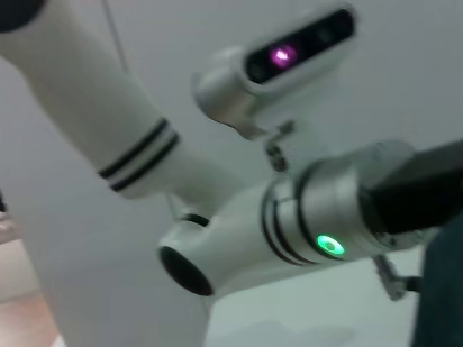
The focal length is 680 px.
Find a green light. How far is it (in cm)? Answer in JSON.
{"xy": [326, 243], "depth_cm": 36.3}
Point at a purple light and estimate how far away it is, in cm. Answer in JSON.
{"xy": [283, 55], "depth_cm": 34.7}
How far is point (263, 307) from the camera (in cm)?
67.5
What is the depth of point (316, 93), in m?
0.373
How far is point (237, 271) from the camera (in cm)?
43.6
